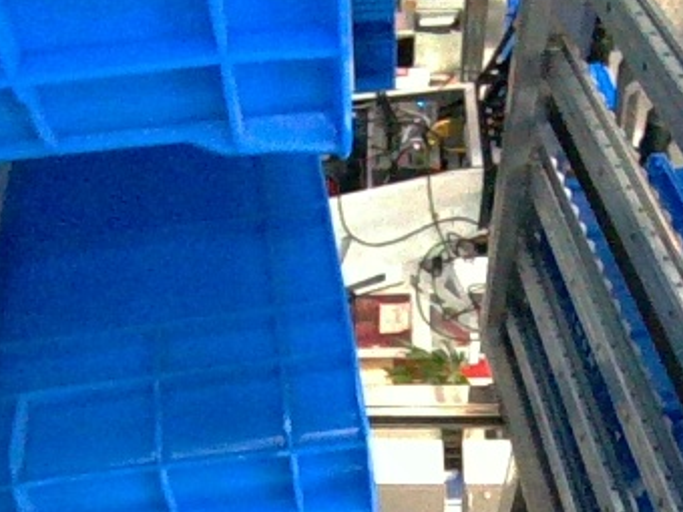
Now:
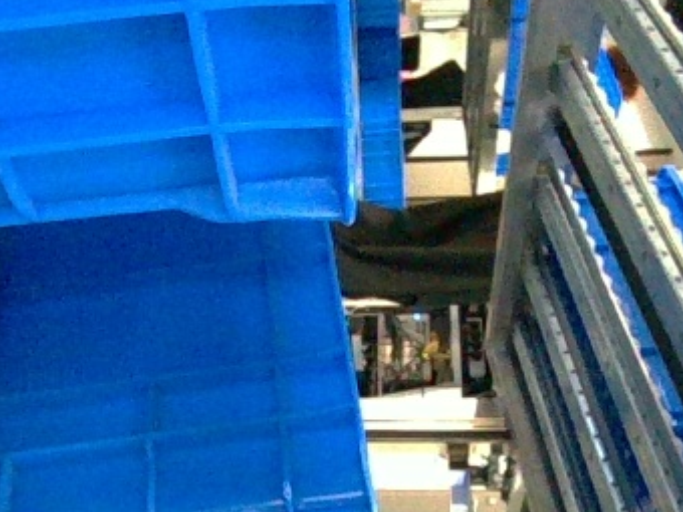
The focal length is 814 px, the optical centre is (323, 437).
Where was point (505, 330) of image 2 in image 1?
[498, 316]
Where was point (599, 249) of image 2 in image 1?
[591, 235]
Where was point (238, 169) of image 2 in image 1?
[243, 103]
